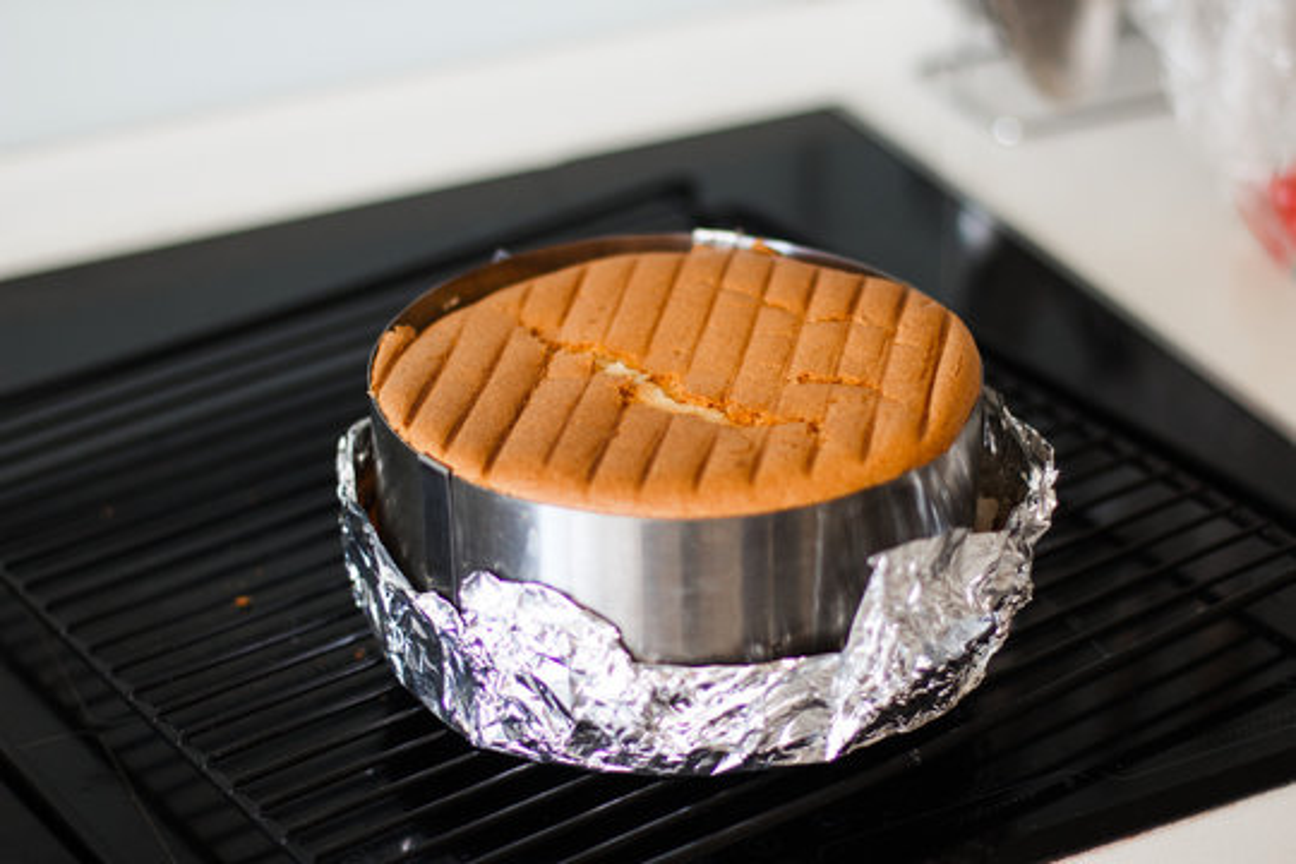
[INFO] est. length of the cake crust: 20.6 centimetres
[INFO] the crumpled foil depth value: 87.6 centimetres
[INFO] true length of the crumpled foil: 20.3 centimetres
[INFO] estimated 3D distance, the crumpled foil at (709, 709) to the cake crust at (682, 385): 12.0 centimetres
